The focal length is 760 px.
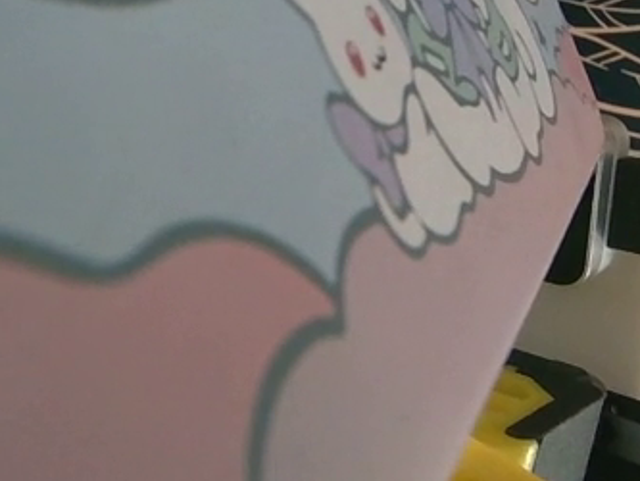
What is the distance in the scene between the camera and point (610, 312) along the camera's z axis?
0.664 feet

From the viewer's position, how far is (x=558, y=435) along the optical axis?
0.483ft

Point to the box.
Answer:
[62, 176]

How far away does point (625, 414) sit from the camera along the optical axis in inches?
7.48

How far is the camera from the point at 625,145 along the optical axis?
18.7 centimetres

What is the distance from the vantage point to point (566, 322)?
206mm
